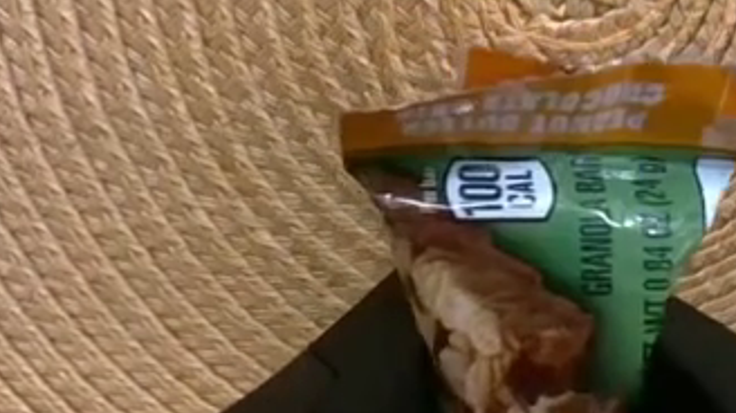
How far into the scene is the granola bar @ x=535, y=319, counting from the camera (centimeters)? I'd estimate 7.2cm.
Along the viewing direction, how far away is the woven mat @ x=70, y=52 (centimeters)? I'd estimate 10.2cm.
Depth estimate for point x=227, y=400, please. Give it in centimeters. Maybe 12.3cm.
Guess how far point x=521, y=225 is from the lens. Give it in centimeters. Looks like 7.4cm.
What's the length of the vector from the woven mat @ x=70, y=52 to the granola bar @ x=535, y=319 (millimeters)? That's roughly 71mm.
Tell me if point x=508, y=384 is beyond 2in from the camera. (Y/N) Y
